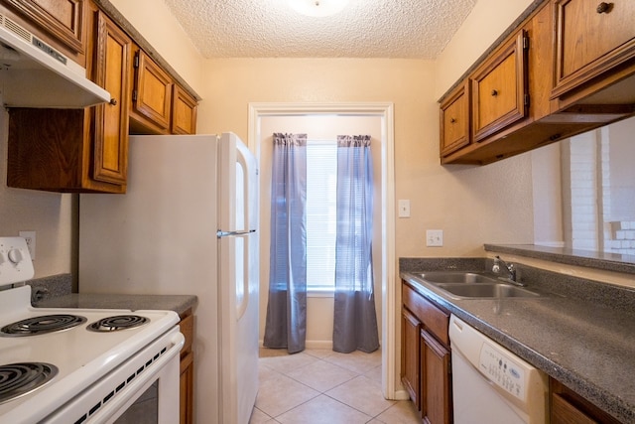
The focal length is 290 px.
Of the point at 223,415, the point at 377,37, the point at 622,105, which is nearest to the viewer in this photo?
the point at 622,105

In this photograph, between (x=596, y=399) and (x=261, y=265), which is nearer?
(x=596, y=399)

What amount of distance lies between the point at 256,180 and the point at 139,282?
92cm

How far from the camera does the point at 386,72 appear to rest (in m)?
2.16

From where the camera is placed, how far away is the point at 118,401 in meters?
0.73

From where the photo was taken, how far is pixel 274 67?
2.16m

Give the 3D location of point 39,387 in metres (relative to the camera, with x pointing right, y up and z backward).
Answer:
(-0.57, -0.36, -0.60)

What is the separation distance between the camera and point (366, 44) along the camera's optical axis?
1.99 m

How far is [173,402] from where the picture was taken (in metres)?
1.04

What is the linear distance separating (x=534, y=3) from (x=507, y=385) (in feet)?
4.69

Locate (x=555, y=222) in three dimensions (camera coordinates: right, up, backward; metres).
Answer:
(1.86, -0.09, -2.30)

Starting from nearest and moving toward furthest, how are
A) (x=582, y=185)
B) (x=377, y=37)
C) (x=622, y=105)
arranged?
1. (x=622, y=105)
2. (x=377, y=37)
3. (x=582, y=185)

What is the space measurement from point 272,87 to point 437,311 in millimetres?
1821

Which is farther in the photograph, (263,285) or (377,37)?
(263,285)

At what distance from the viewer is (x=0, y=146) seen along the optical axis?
1138 mm

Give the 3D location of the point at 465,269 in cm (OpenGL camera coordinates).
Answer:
(104, -40, -207)

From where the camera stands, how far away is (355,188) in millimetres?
2920

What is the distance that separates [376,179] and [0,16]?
2.65 m

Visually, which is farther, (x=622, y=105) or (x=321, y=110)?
(x=321, y=110)

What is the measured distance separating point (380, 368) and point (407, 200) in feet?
4.89

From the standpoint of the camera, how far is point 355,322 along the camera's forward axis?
9.55 feet

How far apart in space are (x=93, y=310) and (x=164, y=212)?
0.50m

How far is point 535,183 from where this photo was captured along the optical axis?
7.20ft
